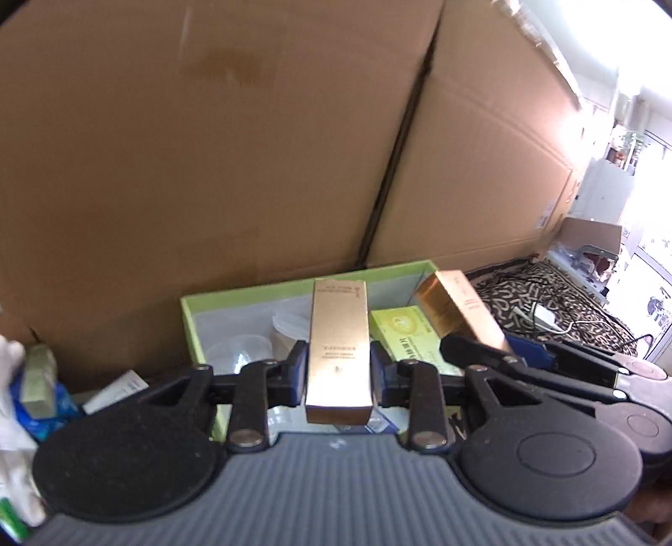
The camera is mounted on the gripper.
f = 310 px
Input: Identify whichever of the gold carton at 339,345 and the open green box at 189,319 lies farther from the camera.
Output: The open green box, it's more distant.
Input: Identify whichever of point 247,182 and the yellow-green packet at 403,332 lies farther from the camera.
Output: The yellow-green packet at 403,332, it's more distant.
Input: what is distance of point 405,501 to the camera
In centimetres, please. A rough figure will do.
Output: The camera is 4 centimetres from point 405,501.
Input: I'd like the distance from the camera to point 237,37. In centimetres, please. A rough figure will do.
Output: Roughly 15 centimetres.
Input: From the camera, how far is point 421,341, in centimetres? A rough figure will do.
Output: Depth: 33 centimetres.
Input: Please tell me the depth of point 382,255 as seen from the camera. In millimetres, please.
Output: Point 382,255 sits about 362 millimetres away.
